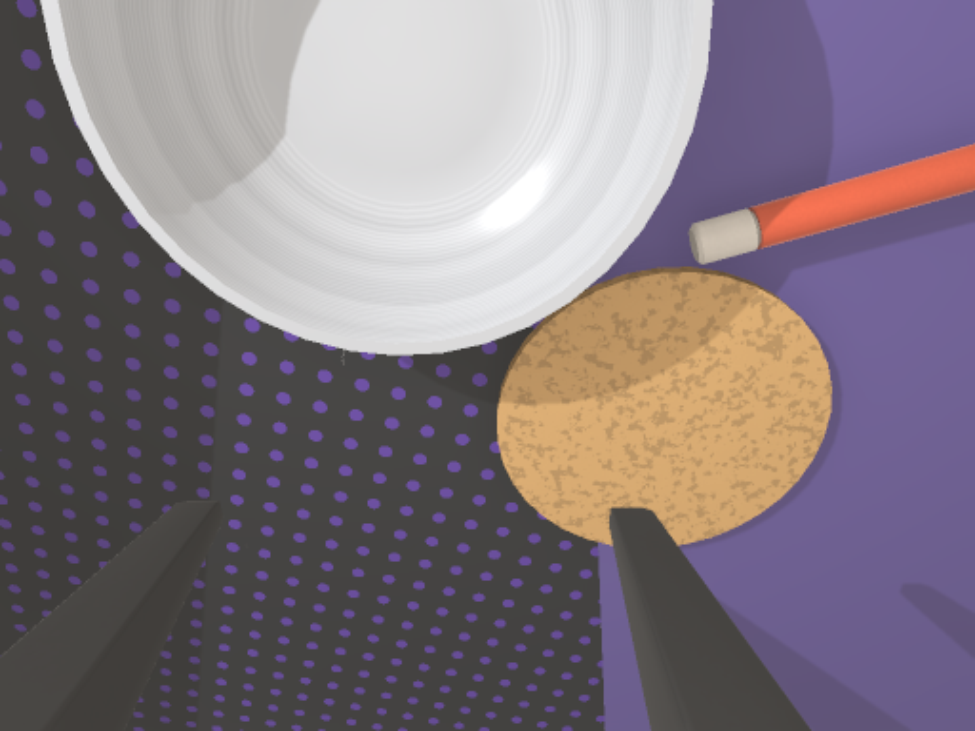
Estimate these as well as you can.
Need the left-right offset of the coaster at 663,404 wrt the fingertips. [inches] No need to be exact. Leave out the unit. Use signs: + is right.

2

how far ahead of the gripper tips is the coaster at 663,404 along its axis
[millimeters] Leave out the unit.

72

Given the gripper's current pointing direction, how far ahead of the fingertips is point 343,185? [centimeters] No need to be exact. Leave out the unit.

7

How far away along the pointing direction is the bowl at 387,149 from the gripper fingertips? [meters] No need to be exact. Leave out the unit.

0.07

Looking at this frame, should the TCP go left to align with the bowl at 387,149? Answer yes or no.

yes

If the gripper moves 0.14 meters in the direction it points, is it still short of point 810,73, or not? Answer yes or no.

no

